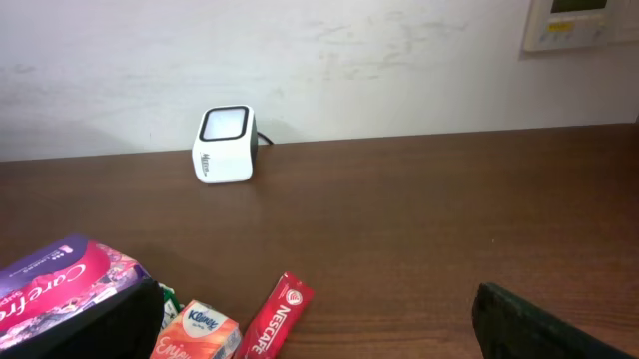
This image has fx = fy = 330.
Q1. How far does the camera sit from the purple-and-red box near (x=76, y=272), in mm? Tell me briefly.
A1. Somewhere near 275 millimeters.

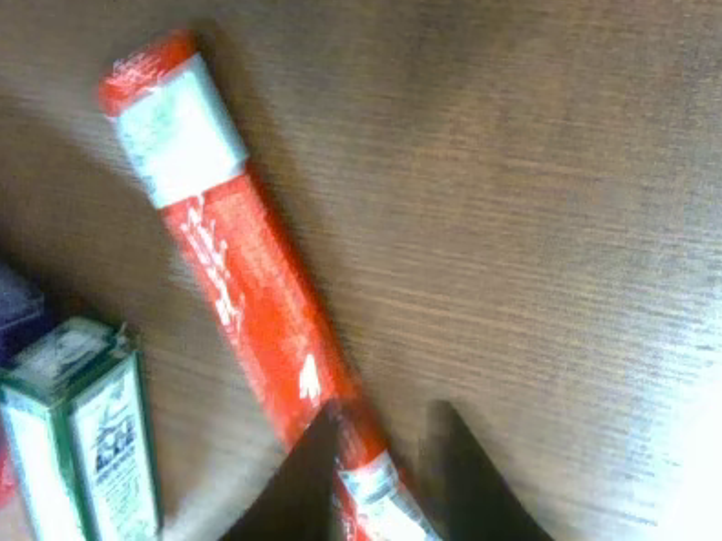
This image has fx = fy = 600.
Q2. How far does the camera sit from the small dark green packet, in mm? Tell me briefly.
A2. Somewhere near 164 millimeters.

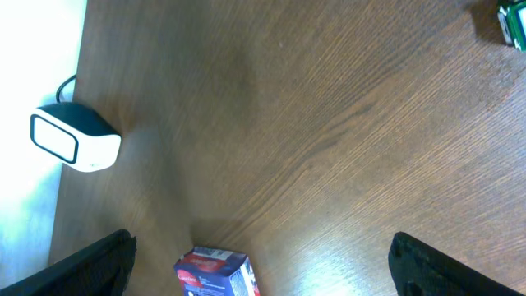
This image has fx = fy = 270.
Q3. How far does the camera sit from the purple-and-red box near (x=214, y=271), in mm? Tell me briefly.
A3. Somewhere near 398 millimeters.

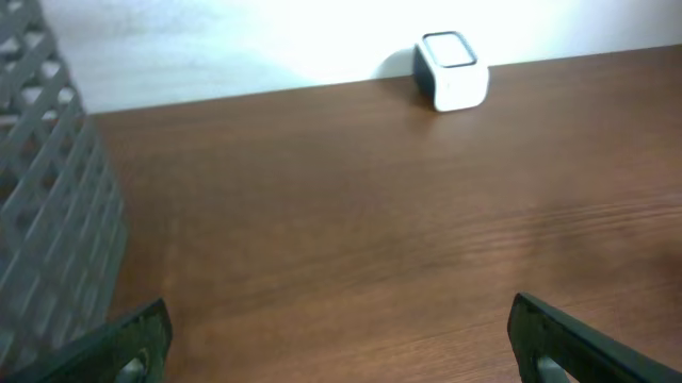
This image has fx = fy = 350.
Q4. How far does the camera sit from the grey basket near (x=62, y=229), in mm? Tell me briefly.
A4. Somewhere near 232 millimeters.

